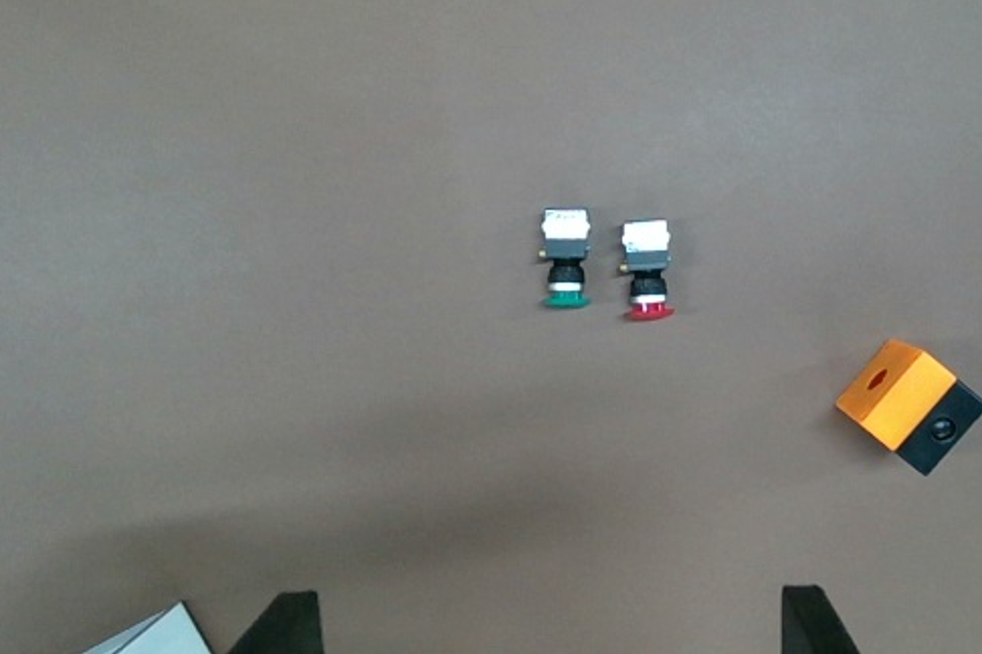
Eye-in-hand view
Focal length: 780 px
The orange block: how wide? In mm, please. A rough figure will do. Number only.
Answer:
71
